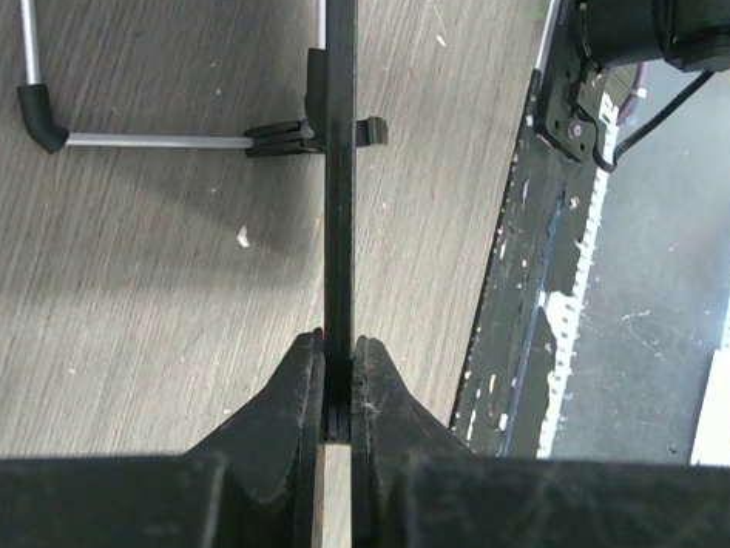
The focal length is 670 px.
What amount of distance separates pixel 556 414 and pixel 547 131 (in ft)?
0.714

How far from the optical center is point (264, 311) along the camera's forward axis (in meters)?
0.328

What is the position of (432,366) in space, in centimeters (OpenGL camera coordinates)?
(4.2, -5.8, -42.3)

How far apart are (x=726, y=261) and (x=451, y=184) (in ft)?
1.666

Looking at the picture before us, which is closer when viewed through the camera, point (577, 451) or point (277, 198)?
point (277, 198)

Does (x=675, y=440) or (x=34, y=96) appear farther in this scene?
(x=675, y=440)

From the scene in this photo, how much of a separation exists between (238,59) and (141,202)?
83mm

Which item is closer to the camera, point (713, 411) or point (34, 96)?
point (34, 96)

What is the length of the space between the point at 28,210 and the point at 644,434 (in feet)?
1.940

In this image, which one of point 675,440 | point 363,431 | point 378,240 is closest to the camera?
point 363,431

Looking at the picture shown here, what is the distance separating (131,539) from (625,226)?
612 mm

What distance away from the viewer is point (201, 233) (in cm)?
30.0

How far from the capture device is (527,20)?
0.469 meters

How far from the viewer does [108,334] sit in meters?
0.272

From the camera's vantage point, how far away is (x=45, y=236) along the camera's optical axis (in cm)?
25.2

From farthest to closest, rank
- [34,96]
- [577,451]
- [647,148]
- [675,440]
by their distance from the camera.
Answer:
1. [675,440]
2. [647,148]
3. [577,451]
4. [34,96]

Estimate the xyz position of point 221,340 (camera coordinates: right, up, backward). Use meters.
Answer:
(-0.067, -0.031, -0.311)

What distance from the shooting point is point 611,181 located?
568mm

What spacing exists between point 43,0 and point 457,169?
0.257m

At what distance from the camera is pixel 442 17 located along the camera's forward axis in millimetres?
406

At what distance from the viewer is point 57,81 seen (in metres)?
0.250

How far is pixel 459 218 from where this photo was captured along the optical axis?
0.431 m

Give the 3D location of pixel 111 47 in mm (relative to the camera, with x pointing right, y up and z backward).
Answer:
(-102, 91, -264)
